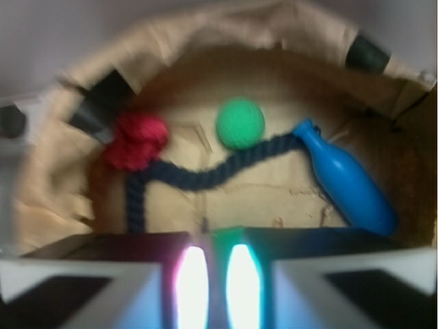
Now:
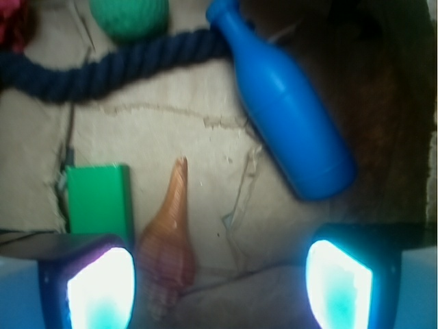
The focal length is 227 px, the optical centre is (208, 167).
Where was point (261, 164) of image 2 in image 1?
[333, 218]
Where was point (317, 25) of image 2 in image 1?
[359, 117]
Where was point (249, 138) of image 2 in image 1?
[322, 200]
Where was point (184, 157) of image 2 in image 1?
[279, 217]
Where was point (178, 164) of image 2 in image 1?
[276, 222]
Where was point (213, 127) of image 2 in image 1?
[296, 195]
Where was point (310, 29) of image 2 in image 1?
[354, 120]
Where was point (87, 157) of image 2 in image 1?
[216, 223]
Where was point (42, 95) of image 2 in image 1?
[188, 188]
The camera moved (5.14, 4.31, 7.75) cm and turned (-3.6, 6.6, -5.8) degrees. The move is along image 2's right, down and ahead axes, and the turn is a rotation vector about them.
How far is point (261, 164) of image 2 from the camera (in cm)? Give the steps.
Match in image 1: (333, 218)
Lens distortion: small
Corrected for the turn = (333, 218) rotated by (3.6, -6.6, 5.8) degrees = (295, 211)
Shift in y = 211 - 164 = 47 px
Pixels from centre = 211 - 167 = 44 px
Depth = (focal length * move down - pixels from centre * move ahead) / shift = (227 * 4.31 - 44 * 7.75) / 47 = (978.37 - 341) / 47 = 637.37 / 47 = 13.6 cm
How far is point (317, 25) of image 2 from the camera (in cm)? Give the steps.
Match in image 1: (359, 117)
Lens distortion: too large to triangulate
Estimated depth: about 13.4 cm
